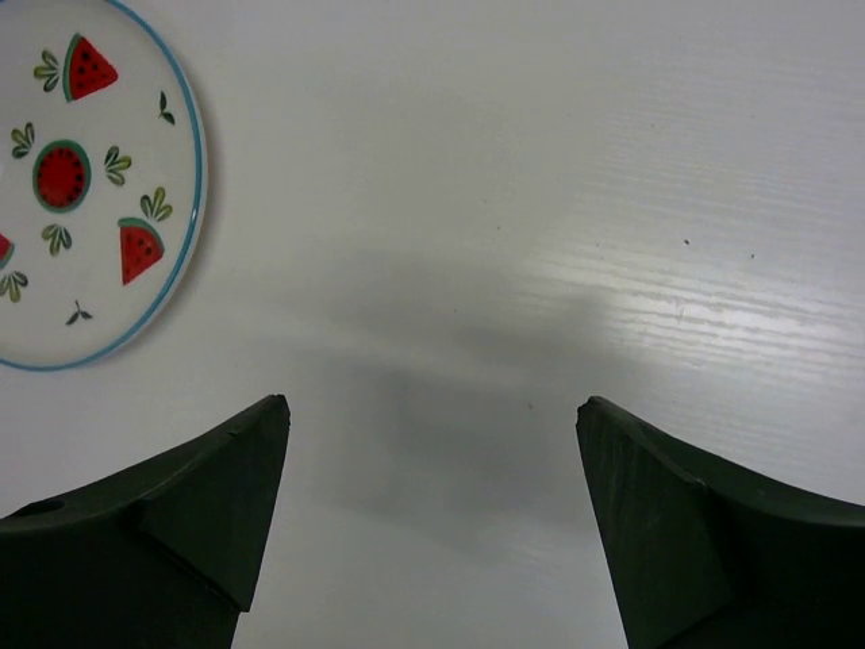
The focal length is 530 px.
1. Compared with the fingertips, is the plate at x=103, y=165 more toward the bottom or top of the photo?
top
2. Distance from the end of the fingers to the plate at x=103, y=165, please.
25.5 centimeters
